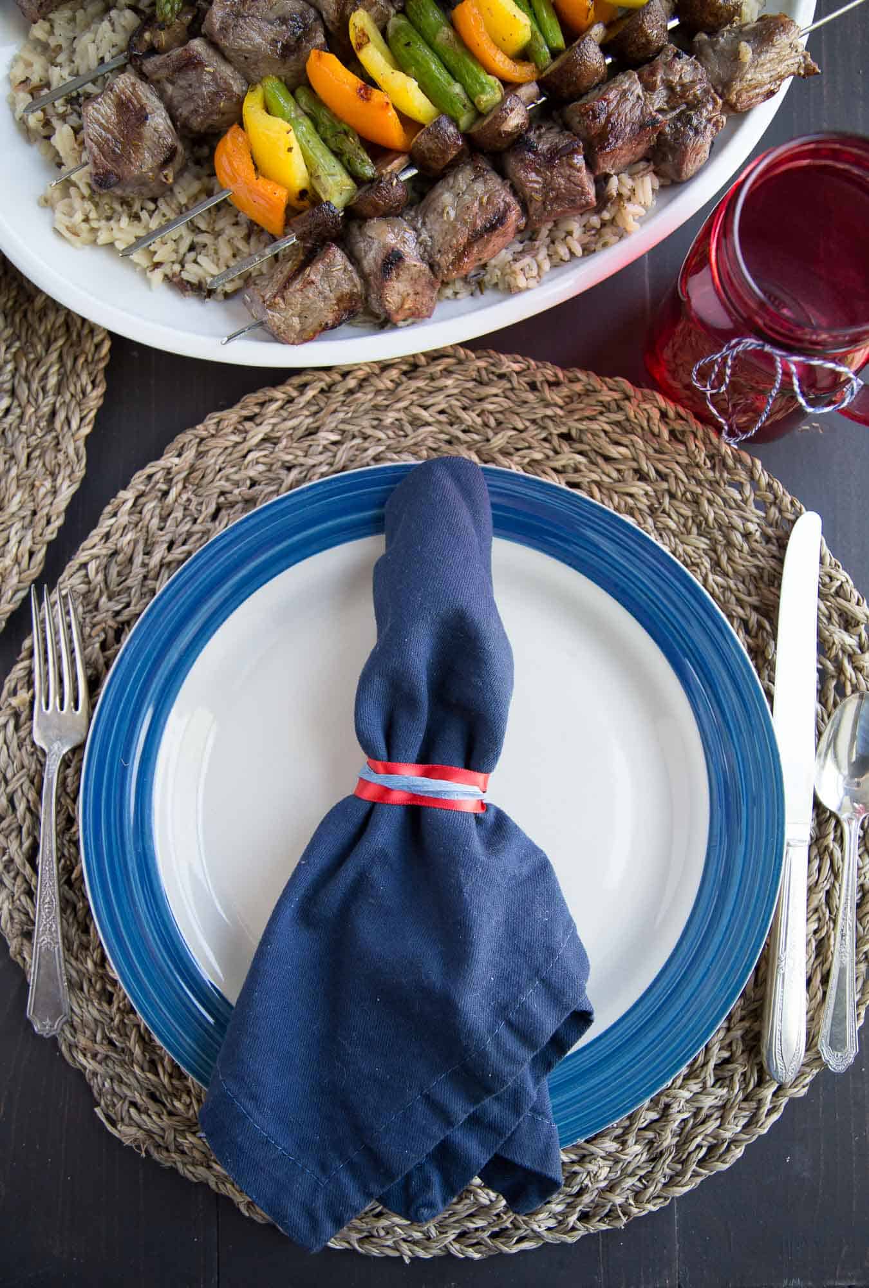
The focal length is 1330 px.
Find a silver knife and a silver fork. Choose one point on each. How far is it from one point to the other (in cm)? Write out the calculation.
Silver knife: pixel (797, 797), depth ≈ 53.1 cm
Silver fork: pixel (54, 742), depth ≈ 52.9 cm
Difference across the image ≈ 29.6 cm
Depth difference = 53.1 − 52.9 = 0.2 cm
Distance = √(difference across the image² + depth difference²) = √(29.6² + 0.2²) = 29.6 cm
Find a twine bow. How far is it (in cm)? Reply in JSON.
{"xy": [783, 360], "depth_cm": 49.2}
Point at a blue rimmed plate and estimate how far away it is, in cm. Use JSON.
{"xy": [564, 774], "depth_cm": 54.0}
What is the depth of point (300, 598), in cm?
53.9
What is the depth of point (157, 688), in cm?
52.1
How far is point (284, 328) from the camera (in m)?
0.519
